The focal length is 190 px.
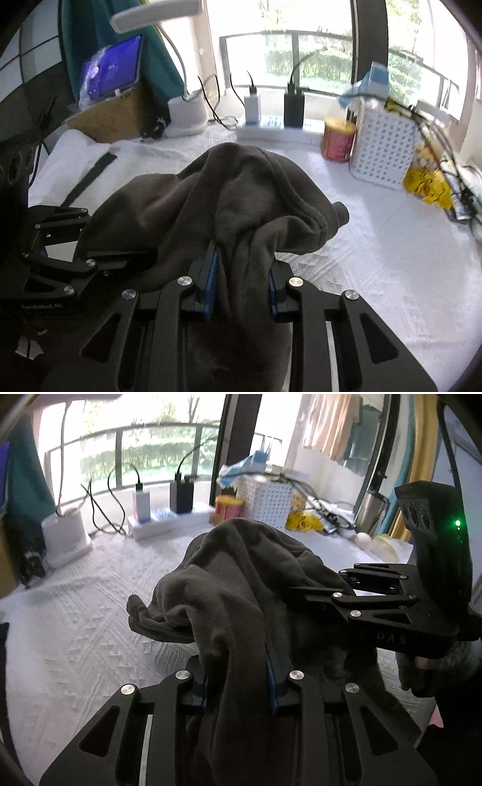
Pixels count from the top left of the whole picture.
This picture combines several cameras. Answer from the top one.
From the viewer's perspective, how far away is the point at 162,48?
317mm

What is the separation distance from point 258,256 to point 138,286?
92mm

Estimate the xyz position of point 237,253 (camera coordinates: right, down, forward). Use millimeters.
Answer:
(-1, 31, 102)

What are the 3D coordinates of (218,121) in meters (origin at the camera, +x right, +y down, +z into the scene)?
(-0.052, -0.193, 0.428)

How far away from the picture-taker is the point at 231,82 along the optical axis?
1704 millimetres

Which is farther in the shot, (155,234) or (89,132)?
(89,132)

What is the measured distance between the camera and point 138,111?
39.3 cm

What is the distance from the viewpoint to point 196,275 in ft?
0.273

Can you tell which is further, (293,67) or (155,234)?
(293,67)

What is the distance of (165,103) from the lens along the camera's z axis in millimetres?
441

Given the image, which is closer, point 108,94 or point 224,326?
point 224,326

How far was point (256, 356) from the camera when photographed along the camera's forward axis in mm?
68

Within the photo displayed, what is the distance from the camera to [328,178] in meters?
0.253

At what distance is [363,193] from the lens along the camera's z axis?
221 mm

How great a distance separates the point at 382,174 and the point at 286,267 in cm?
23.9

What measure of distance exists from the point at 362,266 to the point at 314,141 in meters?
0.244
